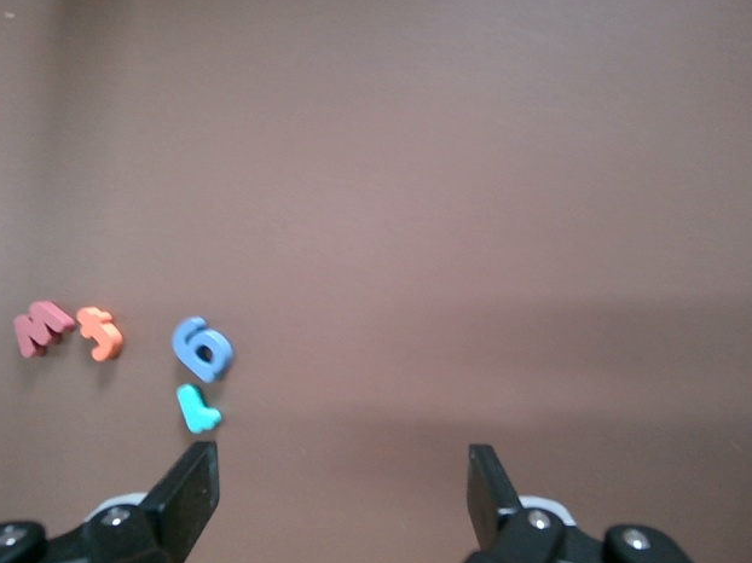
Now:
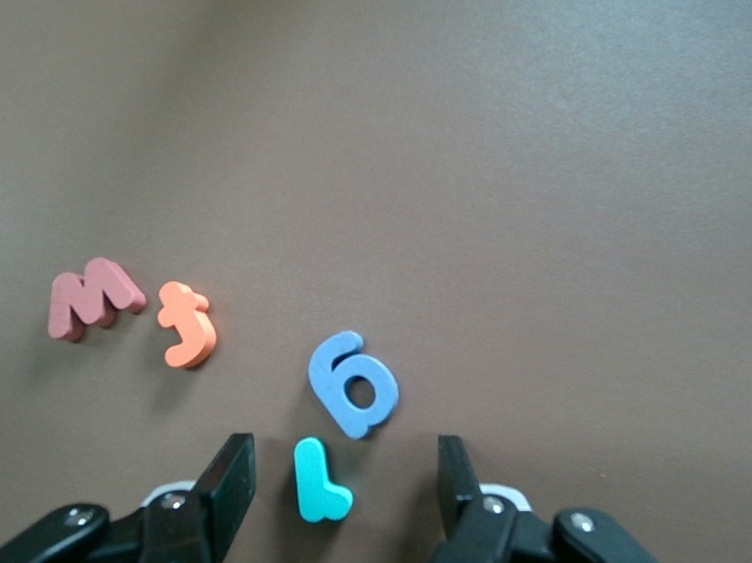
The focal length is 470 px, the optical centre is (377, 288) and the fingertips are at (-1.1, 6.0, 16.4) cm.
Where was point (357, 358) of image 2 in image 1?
[200, 334]
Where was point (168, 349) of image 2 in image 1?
[93, 351]
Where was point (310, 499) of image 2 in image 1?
[191, 420]
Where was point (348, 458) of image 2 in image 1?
[212, 392]
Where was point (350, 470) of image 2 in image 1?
[215, 398]
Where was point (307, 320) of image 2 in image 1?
[172, 314]
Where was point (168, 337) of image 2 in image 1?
[91, 343]
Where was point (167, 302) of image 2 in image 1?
[83, 322]
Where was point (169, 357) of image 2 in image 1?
[95, 355]
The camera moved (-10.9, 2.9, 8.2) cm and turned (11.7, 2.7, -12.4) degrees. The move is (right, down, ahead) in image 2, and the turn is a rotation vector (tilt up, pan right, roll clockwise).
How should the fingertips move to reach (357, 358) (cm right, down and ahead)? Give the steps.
Match in image 1: (200, 334)
Lens distortion: small
Corrected for the turn = (200, 334) rotated by (-11.7, -2.7, 12.4) degrees = (151, 391)
Parallax in x = 151 - 357 = -206 px
Pixels from centre = 151 - 377 = -226 px
Depth = (focal length × move right - pixels from centre × move ahead) / parallax = (470 × (-10.9) - (-226) × 8.2) / (-206) = (-5123 - (-1853.2)) / (-206) = -3269.8 / (-206) = 15.9 cm
Right of the camera = (x - centre x) × depth / focal length = (357 - 377) × 15.9 / 470 = -0.7 cm
Down from the camera = (y - centre y) × depth / focal length = (358 - 288) × 15.9 / 470 = 2.4 cm
Offset = (right, down, depth) - fingertips = (-0.7, 2.4, 15.9) - (-1.1, 6.0, 16.4) = (0.4, -3.6, -0.5) cm
Between the fingers? no
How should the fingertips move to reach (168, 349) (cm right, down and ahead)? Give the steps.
Match in image 1: (93, 351)
Lens distortion: small
Corrected for the turn = (93, 351) rotated by (-11.7, -2.7, 12.4) degrees = (33, 385)
Parallax in x = 33 - 168 = -135 px
Pixels from centre = 33 - 377 = -344 px
Depth = (focal length × move right - pixels from centre × move ahead) / parallax = (470 × (-10.9) - (-344) × 8.2) / (-135) = (-5123 - (-2820.8)) / (-135) = -2302.2 / (-135) = 17.1 cm
Right of the camera = (x - centre x) × depth / focal length = (168 - 377) × 17.1 / 470 = -7.6 cm
Down from the camera = (y - centre y) × depth / focal length = (349 - 288) × 17.1 / 470 = 2.2 cm
Offset = (right, down, depth) - fingertips = (-7.6, 2.2, 17.1) - (-1.1, 6.0, 16.4) = (-6.5, -3.8, 0.7) cm
Between the fingers? no
